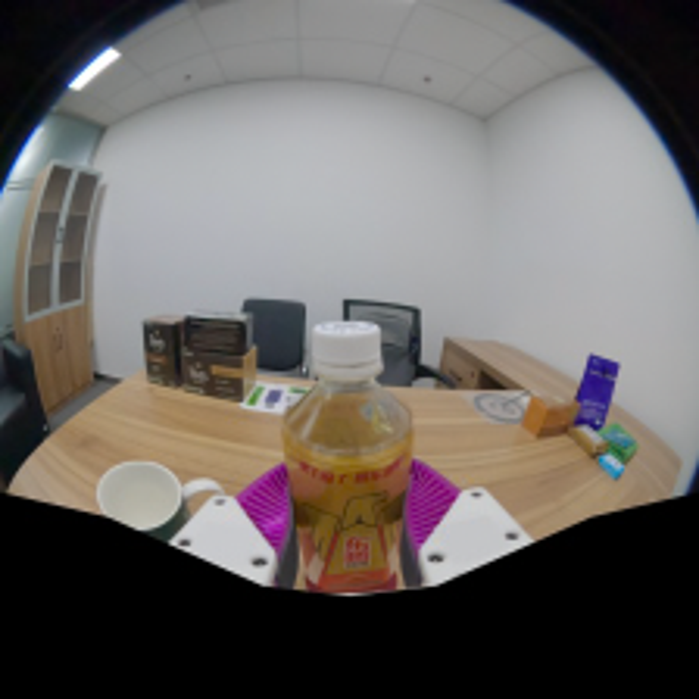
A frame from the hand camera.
Operator: Tell me how far into the scene pixel (376, 266) sits, measured from the camera. Roughly is fine. Write numbers in words.
Robot: Five feet.
Operator: How far off is pixel (166, 288) from whoever took this picture? Roughly is fine. Write numbers in words.
Robot: Five feet.
Operator: How far is the wooden table at pixel (438, 438) to pixel (469, 376)? Roughly is fine. Write numbers in words.
Robot: Three feet.
Operator: Let me know the depth of pixel (469, 376). Roughly is fine. Write numbers in words.
Robot: Four feet.
Operator: Which has the larger depth value, the wooden table at pixel (438, 438) or the white cup at pixel (141, 494)?
Robot: The wooden table.
